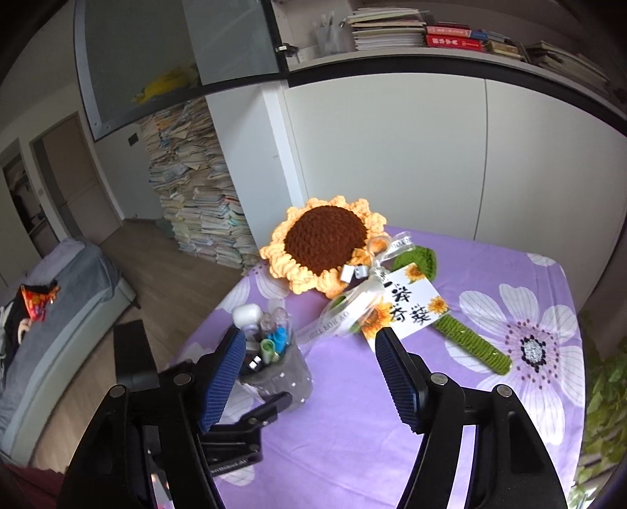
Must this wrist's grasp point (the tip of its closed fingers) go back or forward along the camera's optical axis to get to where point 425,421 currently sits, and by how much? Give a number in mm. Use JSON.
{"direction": "back", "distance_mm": 68}

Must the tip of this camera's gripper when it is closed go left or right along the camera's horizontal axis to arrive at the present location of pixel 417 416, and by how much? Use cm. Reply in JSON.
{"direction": "right", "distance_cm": 3.4}

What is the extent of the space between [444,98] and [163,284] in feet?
5.430

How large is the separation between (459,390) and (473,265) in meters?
0.347

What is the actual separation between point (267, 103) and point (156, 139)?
2.831ft

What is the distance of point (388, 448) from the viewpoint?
0.180 m

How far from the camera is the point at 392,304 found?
0.283 m

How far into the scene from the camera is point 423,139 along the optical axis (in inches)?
18.52

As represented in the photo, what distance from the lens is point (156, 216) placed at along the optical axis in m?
2.217

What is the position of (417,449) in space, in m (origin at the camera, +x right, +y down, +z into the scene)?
(0.104, 0.179, 0.171)

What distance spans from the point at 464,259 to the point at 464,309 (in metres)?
0.106

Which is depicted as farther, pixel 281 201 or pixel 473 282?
pixel 281 201

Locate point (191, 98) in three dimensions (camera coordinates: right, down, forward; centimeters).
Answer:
(-22.8, -32.2, 33.4)

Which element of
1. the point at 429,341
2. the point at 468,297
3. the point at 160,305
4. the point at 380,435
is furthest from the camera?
the point at 160,305

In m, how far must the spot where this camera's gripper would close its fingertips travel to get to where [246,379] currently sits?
0.088

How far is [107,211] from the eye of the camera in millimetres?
2550

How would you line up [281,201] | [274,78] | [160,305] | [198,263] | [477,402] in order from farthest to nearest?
[198,263]
[160,305]
[281,201]
[274,78]
[477,402]

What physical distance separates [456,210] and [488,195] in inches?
3.94

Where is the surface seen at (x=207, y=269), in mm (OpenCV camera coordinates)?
(-629, 11, 1370)

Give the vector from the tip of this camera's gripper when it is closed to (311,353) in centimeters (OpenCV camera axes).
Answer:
(-0.1, 7.0, 15.7)

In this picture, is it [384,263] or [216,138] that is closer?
[384,263]

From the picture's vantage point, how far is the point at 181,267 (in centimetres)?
145.2

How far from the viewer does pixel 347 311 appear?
26.4 centimetres

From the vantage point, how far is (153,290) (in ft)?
4.335

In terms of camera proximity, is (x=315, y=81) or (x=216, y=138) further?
(x=216, y=138)

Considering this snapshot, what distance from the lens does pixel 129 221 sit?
276.1 centimetres

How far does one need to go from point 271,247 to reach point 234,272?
974mm
